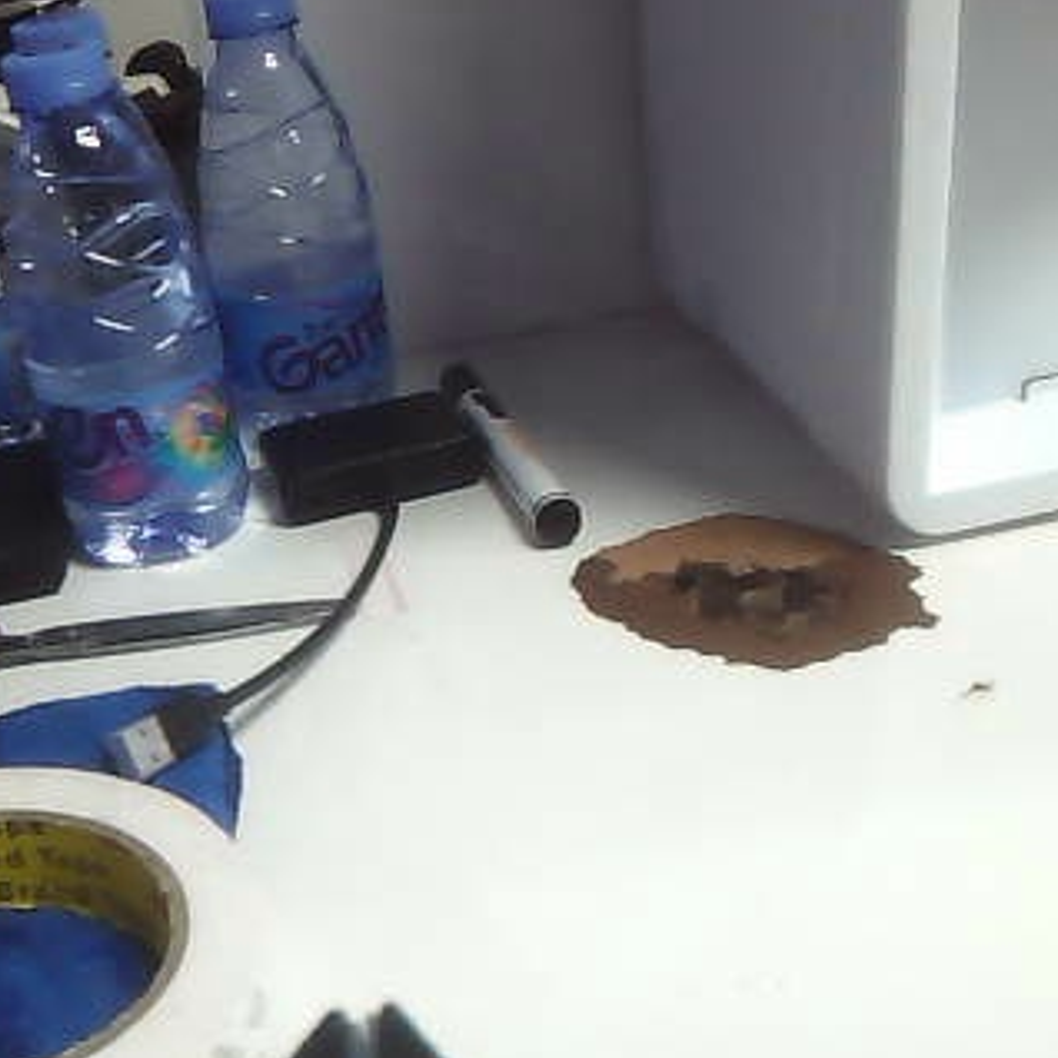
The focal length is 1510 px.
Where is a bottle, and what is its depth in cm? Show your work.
Pixel: (118, 321)
Edge pixels: (63, 48), (163, 557)
Apparent size = sqrt((163 - 63)**2 + (557 - 48)**2) = 519 px
True size ~ 16.1 cm
Distance = focal length * true size / apparent size = 1510 * 16.1 / 519 = 46.8 cm
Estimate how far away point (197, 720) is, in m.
0.396
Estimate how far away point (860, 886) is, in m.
0.339
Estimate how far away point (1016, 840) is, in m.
0.343
